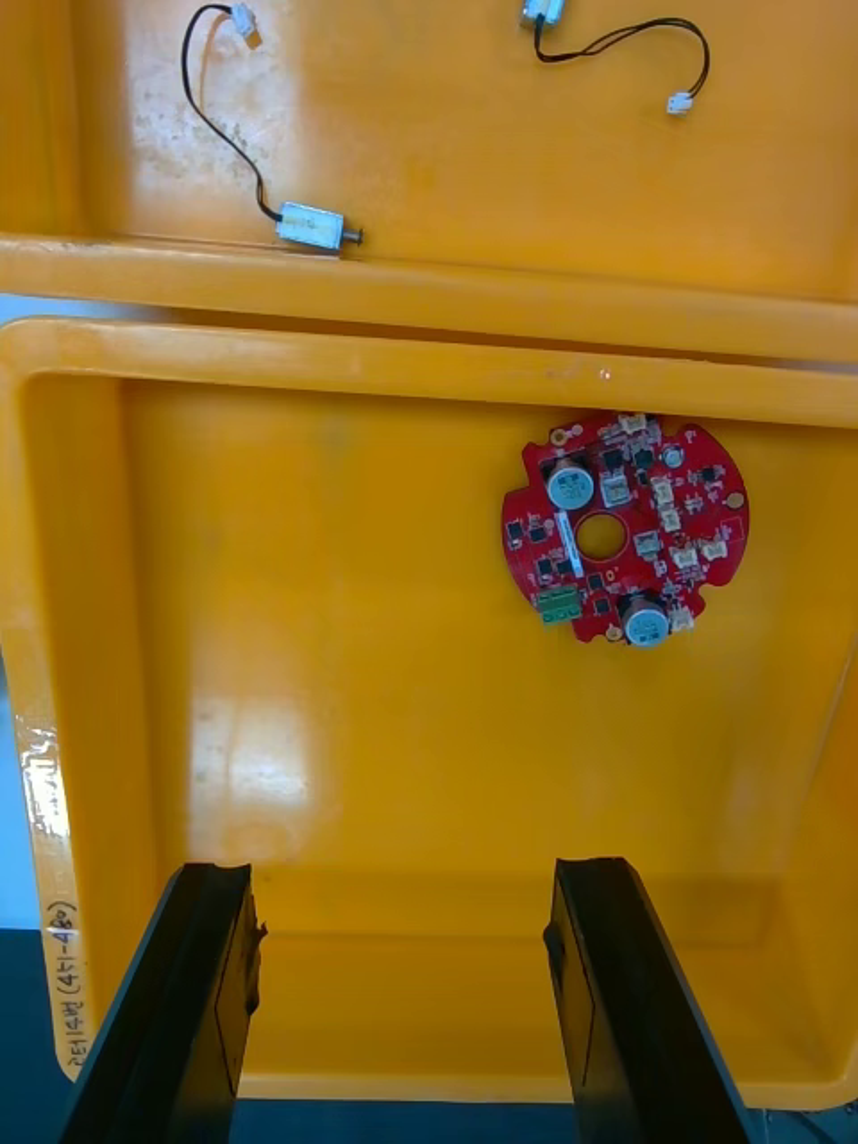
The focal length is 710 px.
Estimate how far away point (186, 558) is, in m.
0.276
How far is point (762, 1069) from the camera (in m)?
0.300
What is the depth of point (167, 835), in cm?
32.2
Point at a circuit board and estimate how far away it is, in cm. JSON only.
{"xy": [680, 513], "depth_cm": 26.2}
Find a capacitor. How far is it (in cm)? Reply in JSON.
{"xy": [567, 487], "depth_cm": 24.7}
